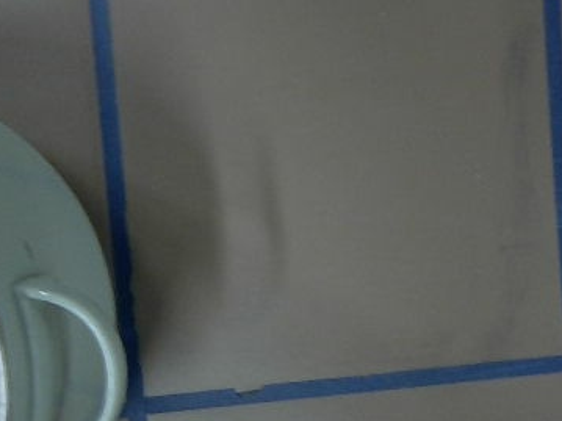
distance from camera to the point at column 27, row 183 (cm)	34.4
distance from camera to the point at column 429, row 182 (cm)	38.5
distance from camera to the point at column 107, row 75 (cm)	39.4
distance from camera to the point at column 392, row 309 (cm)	39.5
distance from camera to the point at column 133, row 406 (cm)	41.2
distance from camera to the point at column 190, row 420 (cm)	41.1
